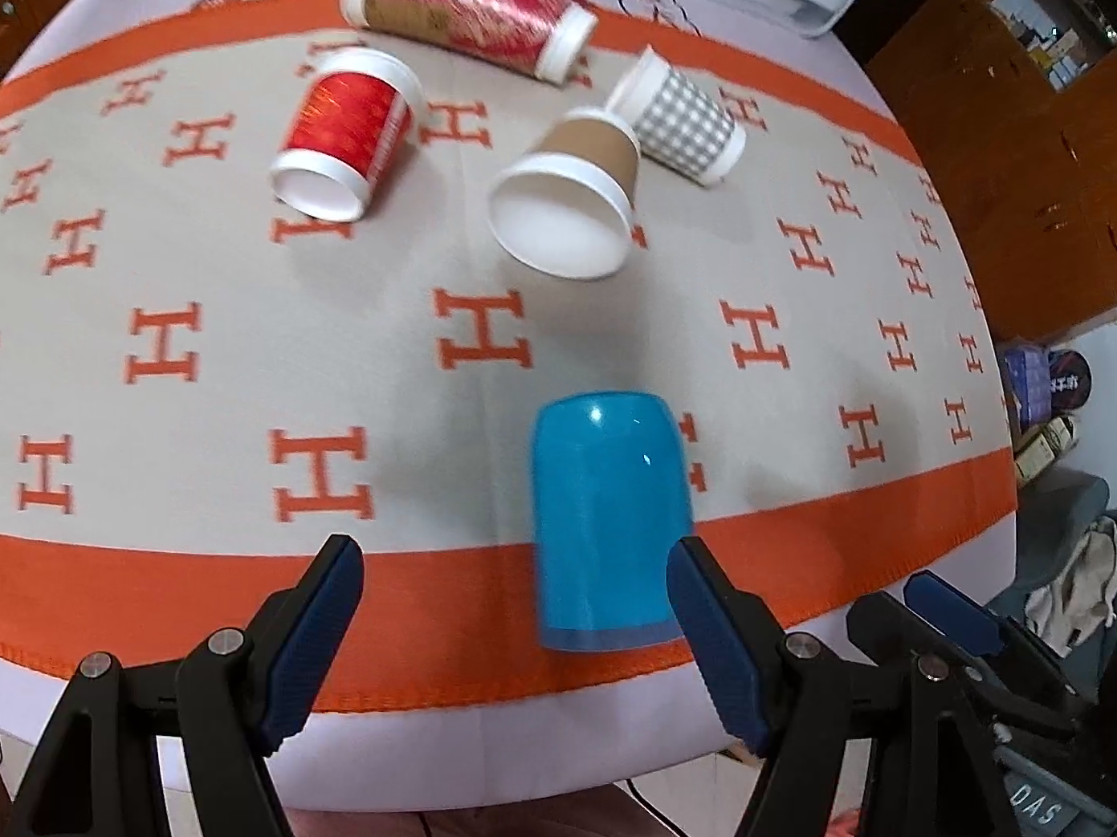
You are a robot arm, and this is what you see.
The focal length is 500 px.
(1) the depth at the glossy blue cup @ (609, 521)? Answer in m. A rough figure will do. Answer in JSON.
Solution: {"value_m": 0.19}
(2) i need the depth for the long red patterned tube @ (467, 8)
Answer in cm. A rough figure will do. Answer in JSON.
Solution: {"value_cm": 25}
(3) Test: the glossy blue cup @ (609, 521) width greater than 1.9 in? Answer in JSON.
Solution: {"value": true}
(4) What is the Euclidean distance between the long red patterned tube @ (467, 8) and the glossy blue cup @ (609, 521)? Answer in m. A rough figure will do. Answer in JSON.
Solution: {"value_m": 0.33}
